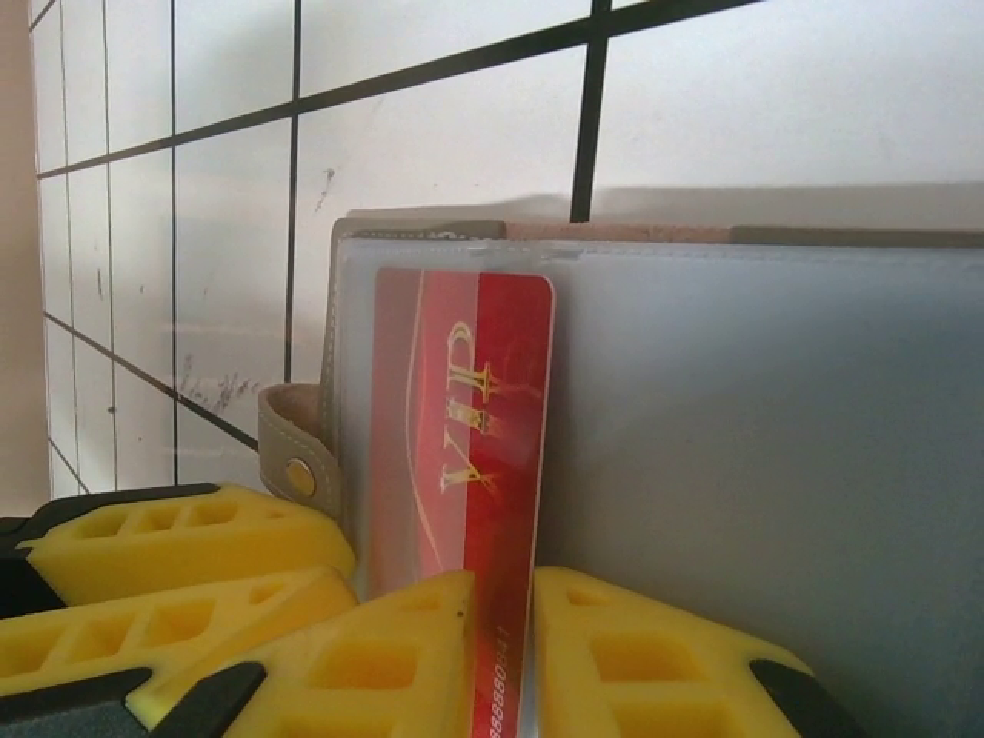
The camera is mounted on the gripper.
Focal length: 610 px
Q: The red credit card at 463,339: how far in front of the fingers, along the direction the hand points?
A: around 0.021 meters
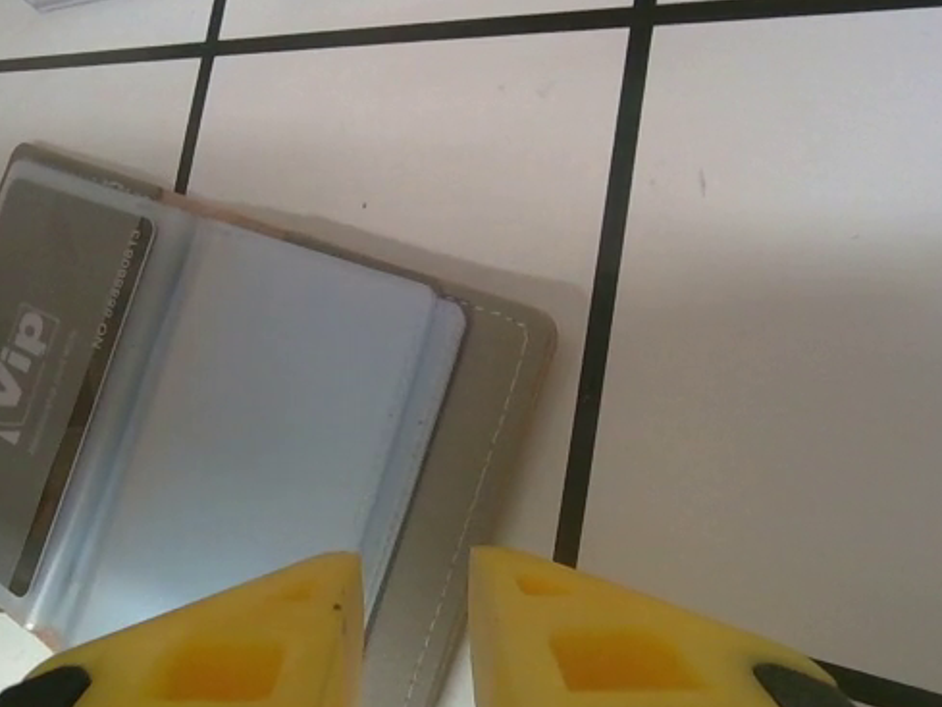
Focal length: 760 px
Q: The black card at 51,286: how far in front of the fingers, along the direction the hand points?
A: around 0.090 meters
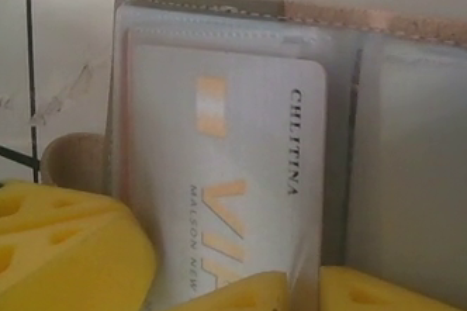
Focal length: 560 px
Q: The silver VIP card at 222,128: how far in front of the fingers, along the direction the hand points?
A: around 0.022 meters
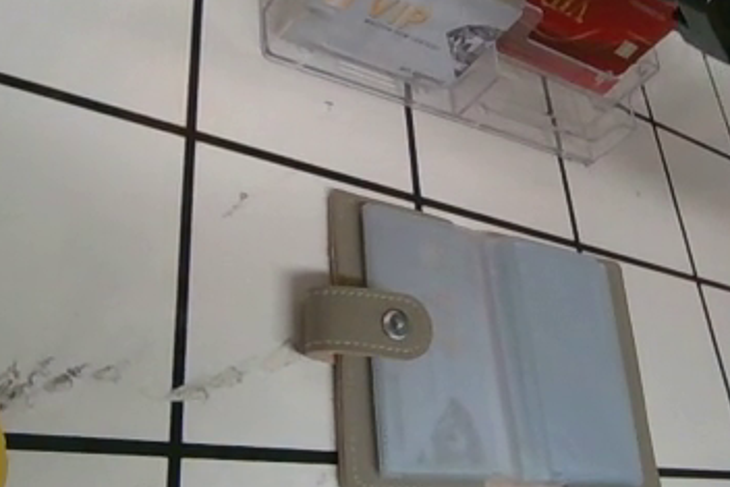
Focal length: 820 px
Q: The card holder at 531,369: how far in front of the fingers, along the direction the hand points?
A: around 0.170 meters
